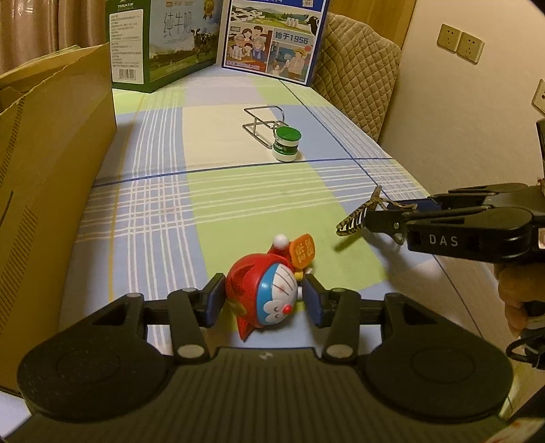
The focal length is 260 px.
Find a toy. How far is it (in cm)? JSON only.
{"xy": [262, 288], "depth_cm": 13.0}
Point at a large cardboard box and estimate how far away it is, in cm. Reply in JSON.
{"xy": [57, 117], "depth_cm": 13.2}
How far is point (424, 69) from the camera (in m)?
0.636
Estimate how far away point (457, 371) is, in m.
0.041
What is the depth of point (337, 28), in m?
0.543
